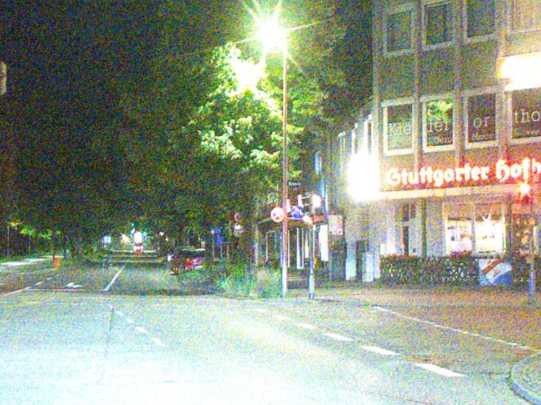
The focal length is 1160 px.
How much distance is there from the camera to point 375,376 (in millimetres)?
14438

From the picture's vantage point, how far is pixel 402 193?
40.9m

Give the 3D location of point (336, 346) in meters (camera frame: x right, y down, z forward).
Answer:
(1.05, 2.21, 18.87)

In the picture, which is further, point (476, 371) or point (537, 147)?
point (537, 147)

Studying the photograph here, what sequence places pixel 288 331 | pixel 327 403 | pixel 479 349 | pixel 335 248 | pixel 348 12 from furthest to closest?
pixel 335 248
pixel 348 12
pixel 288 331
pixel 479 349
pixel 327 403

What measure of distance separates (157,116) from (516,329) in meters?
21.5

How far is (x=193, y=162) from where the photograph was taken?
40.2m

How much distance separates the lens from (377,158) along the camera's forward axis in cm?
4164

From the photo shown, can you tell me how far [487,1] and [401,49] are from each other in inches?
138

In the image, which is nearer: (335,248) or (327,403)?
(327,403)

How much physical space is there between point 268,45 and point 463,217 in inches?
402

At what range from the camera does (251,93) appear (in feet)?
128

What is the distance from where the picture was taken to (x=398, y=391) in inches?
509

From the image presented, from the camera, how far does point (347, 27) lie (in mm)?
40990

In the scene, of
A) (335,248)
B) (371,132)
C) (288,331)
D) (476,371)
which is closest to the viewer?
(476,371)

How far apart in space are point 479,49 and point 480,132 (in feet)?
8.49

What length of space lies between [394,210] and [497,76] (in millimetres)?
10014

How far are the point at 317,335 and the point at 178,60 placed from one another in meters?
21.2

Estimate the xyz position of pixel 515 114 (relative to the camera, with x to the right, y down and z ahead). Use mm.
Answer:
(9370, -3245, 46502)

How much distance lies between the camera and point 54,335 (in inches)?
793

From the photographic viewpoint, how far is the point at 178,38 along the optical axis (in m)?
41.3

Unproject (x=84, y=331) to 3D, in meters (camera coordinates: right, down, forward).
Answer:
(-3.45, 2.30, 21.27)

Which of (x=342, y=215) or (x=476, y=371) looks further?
(x=342, y=215)
